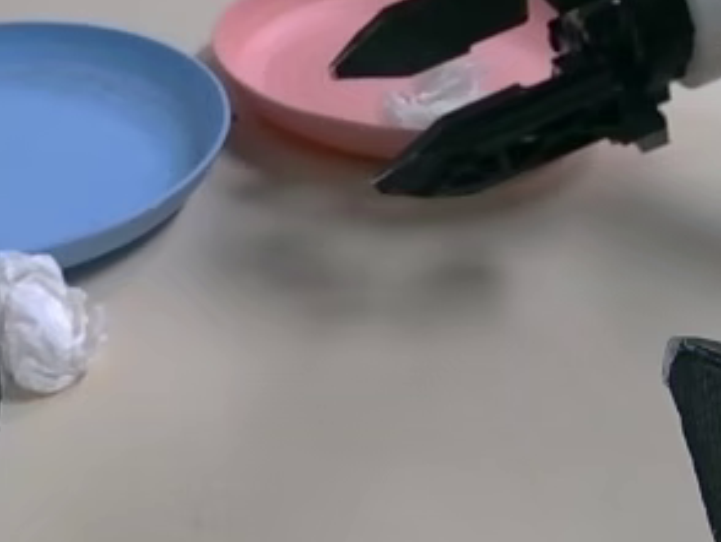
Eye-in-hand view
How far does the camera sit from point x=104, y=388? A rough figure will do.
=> 29 centimetres
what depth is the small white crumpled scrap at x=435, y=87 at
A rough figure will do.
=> 41 centimetres
